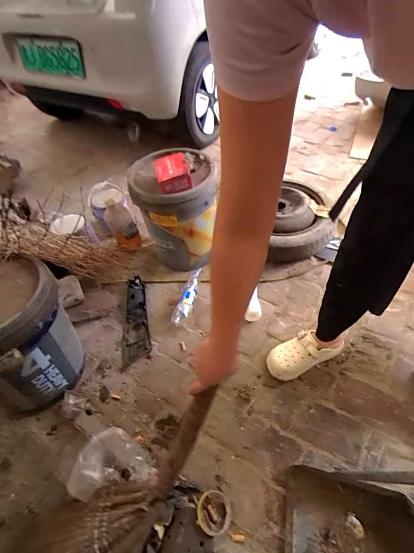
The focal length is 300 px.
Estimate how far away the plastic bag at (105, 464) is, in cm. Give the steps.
Endpoints: (65, 488), (150, 456)
Actual size ≈ 21.7 cm
Size in the image = √((150 - 65)² + (488 - 456)²) = 91 px
Distance = focal length × actual size / size in the image = 300 × 21.7 / 91 = 71.5 cm
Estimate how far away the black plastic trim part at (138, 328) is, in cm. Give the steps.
Endpoints: (136, 275), (136, 362)
Actual size ≈ 30.2 cm
Size in the image = 362 - 275 = 87 px
Distance = focal length × actual size / size in the image = 300 × 30.2 / 87 = 104.1 cm
